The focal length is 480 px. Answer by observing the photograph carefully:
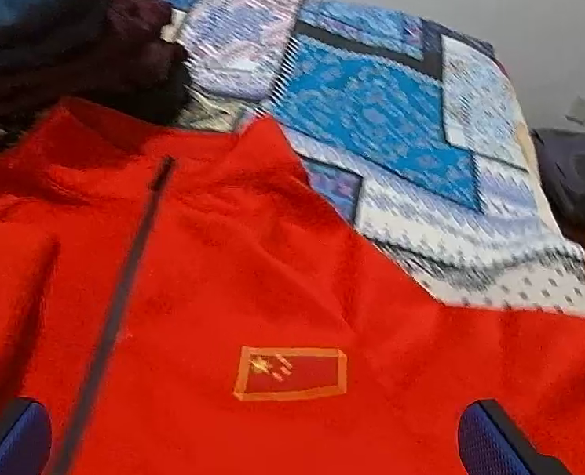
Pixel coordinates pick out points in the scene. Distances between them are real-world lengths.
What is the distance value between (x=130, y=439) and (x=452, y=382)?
17.6cm

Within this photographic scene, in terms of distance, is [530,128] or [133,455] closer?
[133,455]

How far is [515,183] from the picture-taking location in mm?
542

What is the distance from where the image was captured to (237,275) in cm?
30.3

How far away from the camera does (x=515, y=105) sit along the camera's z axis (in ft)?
2.184

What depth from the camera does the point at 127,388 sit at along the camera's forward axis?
24.0 cm

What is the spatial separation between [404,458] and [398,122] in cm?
45.4

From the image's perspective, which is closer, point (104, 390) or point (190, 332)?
point (104, 390)

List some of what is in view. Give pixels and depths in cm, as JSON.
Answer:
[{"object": "red jacket", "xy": [266, 299], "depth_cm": 29.3}]

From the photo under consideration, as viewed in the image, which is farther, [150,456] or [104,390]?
[104,390]

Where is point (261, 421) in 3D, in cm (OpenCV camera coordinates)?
(-1.5, 9.1, 22.7)

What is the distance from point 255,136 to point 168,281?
0.467 feet

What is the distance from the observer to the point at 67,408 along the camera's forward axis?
225 mm

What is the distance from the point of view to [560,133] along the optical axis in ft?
4.357

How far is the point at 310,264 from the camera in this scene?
34.1 centimetres

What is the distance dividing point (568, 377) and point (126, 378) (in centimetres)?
24.3

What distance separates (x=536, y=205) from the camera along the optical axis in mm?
525

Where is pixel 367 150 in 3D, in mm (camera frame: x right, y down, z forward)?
(79, -91, 499)
